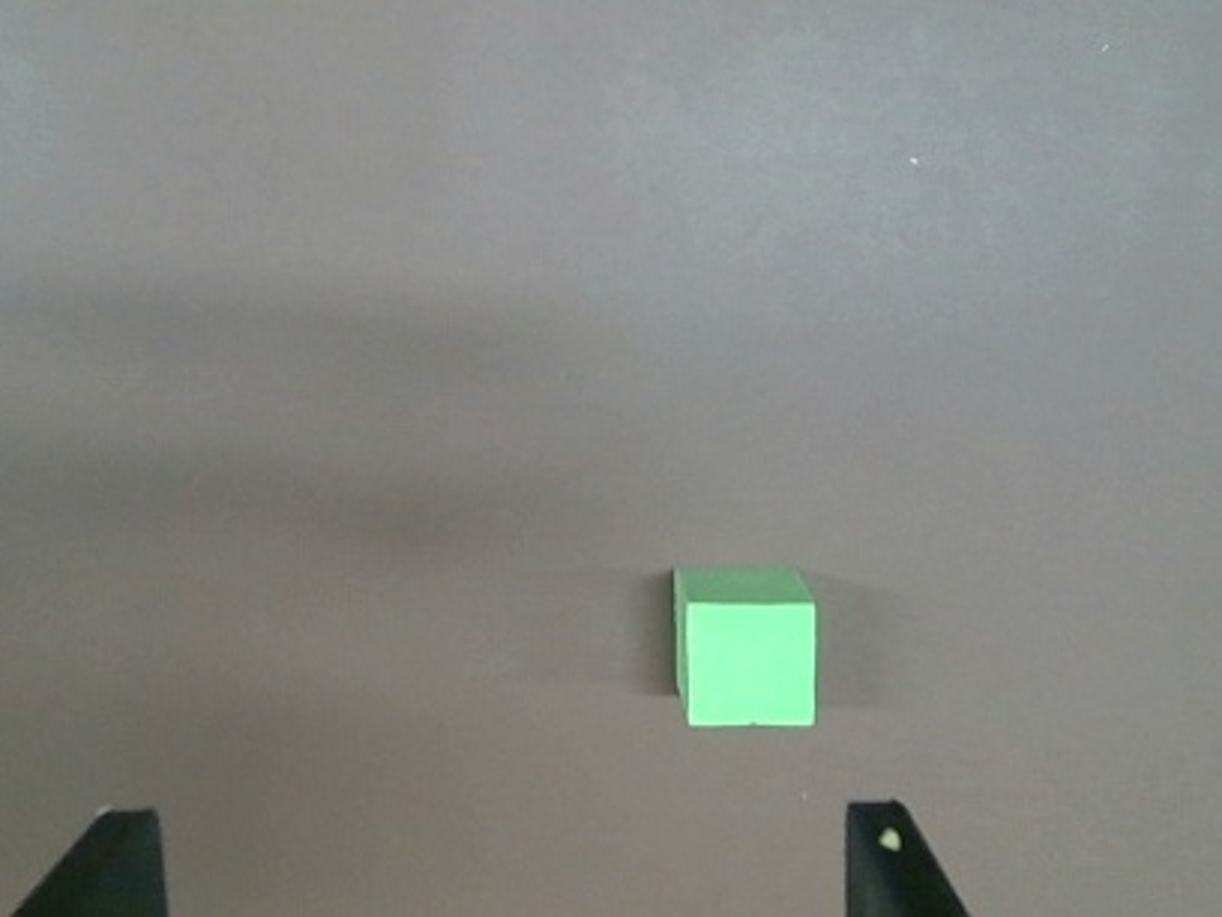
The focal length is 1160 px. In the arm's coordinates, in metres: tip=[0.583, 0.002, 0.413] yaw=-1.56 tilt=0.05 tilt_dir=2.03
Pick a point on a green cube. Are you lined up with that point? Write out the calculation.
Green cube: at (747, 618)
Going straight down, the gripper lands at: (596, 400)
Gap right in the picture: about 0.069 m
Gap up in the picture: about -0.093 m
Picture right, in the arm's axes = (cos(yaw), sin(yaw)) = (cos(-1.56), sin(-1.56)) = (0.011, -1.000)
Picture up, in the arm's axes = (-sin(yaw), cos(yaw)) = (1.000, 0.011)
Move = gap right * picture right + gap up * picture up = 0.069 * (0.011, -1.000) + (-0.093) * (1.000, 0.011) = (-0.092, -0.070) m
Target = tip + move = (0.583, 0.002) + (-0.092, -0.070) = (0.491, -0.068) m
Distance to move = sqrt((-0.092)^2 + (-0.070)^2) = 0.116 m
Lined up (within 0.02 m)? 0.116 >= 0.02, so no
